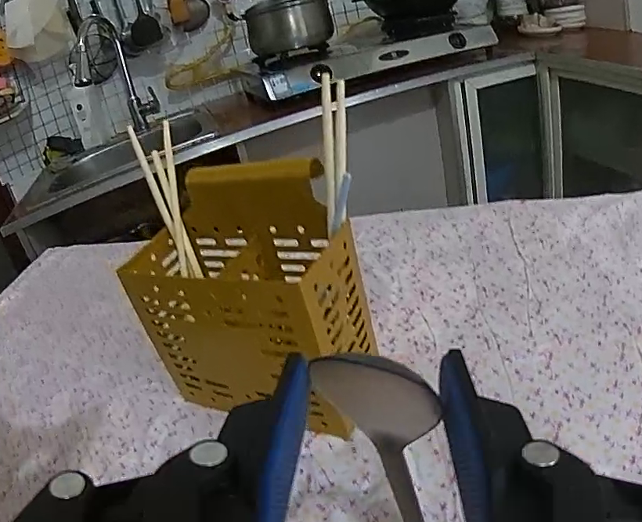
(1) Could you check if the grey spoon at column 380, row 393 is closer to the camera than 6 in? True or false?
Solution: True.
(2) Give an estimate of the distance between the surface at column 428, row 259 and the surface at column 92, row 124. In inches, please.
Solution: ~53.0 in
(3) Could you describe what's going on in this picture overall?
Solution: A gripper is in front of a table covered with a pale cloth with a small floral print, where a mustard-yellow perforated holder contains some light-coloured sticks. Behind the table is a kitchen counter with a sink, a tap and a stove with cookware on it.
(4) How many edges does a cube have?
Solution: Twelve edges
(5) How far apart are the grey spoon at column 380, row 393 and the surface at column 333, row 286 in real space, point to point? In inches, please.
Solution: My estimate is 6.9 in.
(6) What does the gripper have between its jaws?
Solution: It has a grey metal spoon between its jaws.
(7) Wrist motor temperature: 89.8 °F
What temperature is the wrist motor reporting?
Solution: 89.8 °F
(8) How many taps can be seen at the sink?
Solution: There is one tap.
